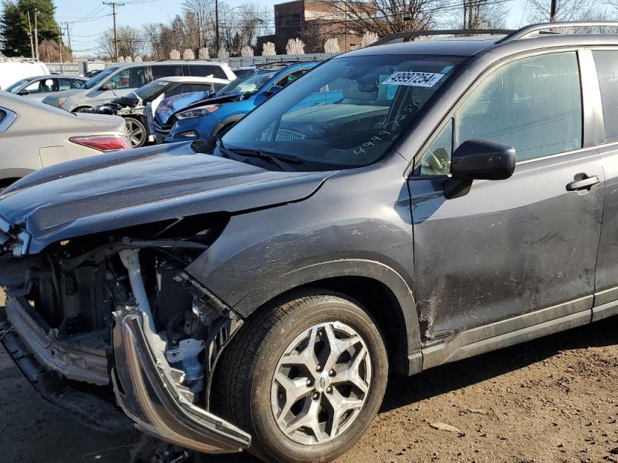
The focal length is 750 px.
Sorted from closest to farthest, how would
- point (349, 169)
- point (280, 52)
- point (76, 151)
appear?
1. point (349, 169)
2. point (76, 151)
3. point (280, 52)

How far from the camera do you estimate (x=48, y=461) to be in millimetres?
3644

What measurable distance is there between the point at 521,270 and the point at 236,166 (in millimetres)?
1552

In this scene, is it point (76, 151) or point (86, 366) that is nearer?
point (86, 366)

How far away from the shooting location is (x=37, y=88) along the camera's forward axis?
25.0 meters

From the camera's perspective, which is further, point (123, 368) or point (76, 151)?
point (76, 151)

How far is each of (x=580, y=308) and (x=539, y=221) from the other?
663 millimetres

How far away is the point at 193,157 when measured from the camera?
4197 millimetres

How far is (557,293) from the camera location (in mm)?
3990

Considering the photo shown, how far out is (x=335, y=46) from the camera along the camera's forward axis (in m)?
52.0

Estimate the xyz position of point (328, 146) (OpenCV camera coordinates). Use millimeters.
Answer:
(101, -437, 3854)

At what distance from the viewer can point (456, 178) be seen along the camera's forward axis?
355cm

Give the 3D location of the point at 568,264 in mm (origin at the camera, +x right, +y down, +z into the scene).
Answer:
(1412, 177, 3984)

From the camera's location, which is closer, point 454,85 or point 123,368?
point 123,368

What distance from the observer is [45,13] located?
82.6 meters

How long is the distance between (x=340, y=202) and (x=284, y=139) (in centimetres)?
95

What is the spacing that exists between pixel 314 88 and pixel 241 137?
54 cm

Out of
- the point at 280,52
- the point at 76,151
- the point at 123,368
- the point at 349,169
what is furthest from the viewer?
the point at 280,52

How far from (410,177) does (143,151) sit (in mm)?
1824

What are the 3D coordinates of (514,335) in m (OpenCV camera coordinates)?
(1.09, 0.55, 3.90)

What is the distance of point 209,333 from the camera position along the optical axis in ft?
10.1

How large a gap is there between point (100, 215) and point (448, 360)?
1.78m

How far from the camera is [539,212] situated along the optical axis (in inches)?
150
